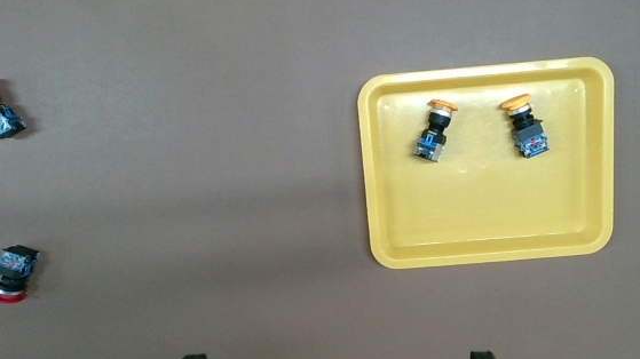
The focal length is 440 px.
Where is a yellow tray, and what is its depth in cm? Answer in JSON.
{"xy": [487, 204], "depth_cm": 62.4}
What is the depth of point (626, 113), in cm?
59.5
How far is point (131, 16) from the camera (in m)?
0.589
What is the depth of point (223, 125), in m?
0.612
